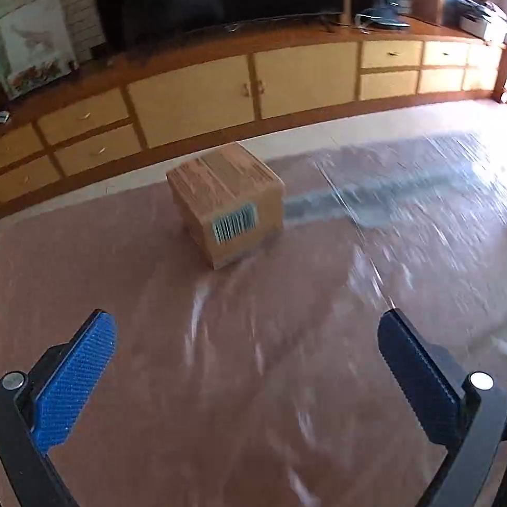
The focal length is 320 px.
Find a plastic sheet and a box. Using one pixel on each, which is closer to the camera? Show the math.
Plastic sheet: at (246, 426), depth: about 13.4 cm
Box: at (229, 198), depth: about 17.0 cm
Compare the depths: 13.4 < 17.0
Closer to the camera: plastic sheet
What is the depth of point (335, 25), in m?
1.35
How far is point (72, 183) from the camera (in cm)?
143.3
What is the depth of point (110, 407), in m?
0.14
